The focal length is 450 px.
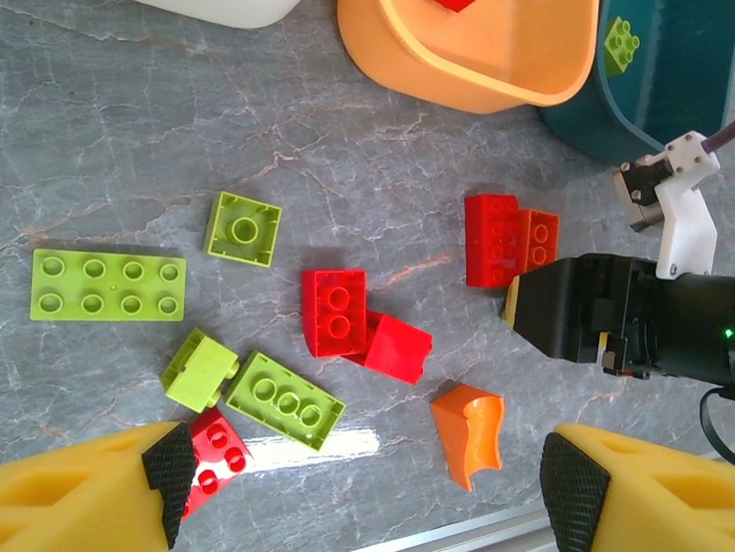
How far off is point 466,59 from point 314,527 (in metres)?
0.32

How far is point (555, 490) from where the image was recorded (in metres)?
0.09

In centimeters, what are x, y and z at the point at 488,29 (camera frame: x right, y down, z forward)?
(9.1, -17.8, 32.2)

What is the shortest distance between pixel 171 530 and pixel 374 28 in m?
0.23

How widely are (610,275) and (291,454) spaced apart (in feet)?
0.68

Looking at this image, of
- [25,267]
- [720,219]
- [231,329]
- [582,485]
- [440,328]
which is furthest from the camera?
[720,219]

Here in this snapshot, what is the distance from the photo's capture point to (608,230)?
1.308 feet

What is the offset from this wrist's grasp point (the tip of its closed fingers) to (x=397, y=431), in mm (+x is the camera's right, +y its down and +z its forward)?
(23, 68, 206)

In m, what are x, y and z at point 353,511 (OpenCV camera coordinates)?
(-0.006, 0.149, 0.285)

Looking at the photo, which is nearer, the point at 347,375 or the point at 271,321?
the point at 271,321

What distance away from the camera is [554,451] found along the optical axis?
0.09 metres

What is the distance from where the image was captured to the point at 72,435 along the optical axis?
21.2cm

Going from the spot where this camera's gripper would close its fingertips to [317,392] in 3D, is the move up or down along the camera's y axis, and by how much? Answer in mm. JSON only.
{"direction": "down", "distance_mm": 32}

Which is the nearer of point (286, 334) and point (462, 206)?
point (286, 334)

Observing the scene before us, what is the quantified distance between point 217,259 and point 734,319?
0.25 meters

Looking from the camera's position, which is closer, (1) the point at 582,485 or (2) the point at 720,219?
(1) the point at 582,485

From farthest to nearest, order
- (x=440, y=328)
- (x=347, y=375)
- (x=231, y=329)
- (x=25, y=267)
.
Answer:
1. (x=440, y=328)
2. (x=347, y=375)
3. (x=231, y=329)
4. (x=25, y=267)

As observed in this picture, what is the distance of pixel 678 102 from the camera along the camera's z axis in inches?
15.54

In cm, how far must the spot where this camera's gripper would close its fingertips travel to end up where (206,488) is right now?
16.5

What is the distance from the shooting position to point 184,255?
23.4 cm

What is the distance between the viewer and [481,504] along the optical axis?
0.34 meters

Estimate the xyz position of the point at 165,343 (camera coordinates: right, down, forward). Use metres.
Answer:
(-0.100, 0.034, 0.230)

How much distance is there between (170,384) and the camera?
0.709 feet

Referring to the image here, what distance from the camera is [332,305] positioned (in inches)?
9.99

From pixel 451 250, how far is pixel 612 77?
0.766 feet

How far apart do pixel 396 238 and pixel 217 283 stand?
0.382ft

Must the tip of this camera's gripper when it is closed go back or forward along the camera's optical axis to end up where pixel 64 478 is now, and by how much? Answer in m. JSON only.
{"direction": "back", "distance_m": 0.024}
